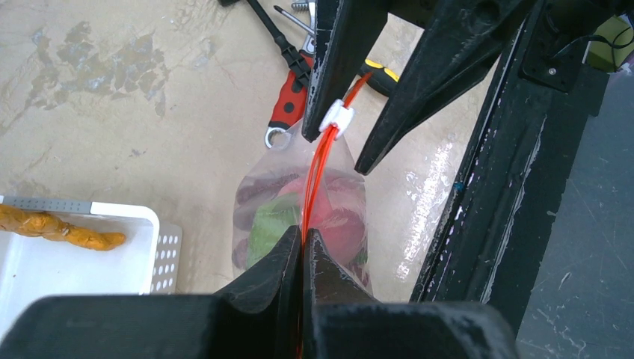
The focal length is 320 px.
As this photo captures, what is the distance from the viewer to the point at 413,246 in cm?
38.3

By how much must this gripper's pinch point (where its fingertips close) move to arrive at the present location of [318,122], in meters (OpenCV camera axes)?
(0.006, -0.051, 0.000)

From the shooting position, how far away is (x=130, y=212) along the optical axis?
0.965ft

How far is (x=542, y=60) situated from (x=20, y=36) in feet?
2.226

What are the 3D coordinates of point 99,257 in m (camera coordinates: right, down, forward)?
(-0.251, 0.087, 0.362)

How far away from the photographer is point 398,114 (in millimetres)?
126

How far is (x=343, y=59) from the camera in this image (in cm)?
13.6

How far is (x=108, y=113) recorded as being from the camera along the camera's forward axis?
1.303 feet

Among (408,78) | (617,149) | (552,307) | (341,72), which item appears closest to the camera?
(408,78)

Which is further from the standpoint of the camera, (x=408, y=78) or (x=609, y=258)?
(x=609, y=258)

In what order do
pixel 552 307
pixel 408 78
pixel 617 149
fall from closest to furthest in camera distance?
pixel 408 78 → pixel 552 307 → pixel 617 149

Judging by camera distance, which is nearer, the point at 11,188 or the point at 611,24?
the point at 11,188

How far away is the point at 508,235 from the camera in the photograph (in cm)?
38.2

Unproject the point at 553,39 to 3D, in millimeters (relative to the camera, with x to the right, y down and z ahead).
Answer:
(309, -188, 424)

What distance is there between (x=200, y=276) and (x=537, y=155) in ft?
1.425

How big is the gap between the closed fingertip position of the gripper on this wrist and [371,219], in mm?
249

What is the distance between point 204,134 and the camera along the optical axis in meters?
0.397

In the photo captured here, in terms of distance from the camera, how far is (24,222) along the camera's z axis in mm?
275

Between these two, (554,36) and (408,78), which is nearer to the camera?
(408,78)

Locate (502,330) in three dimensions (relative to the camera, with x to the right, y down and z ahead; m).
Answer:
(0.018, 0.015, 0.032)

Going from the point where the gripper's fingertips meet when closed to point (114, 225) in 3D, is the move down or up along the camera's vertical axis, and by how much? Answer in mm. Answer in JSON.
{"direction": "down", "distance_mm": 25}

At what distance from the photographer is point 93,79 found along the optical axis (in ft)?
1.327

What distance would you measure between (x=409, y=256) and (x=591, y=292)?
0.217 metres

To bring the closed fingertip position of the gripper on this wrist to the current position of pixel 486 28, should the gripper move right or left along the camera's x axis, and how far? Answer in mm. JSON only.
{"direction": "right", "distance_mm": 59}

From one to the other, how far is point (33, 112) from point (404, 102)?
1.560ft

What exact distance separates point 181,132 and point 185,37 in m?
0.132

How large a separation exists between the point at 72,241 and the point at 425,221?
381 mm
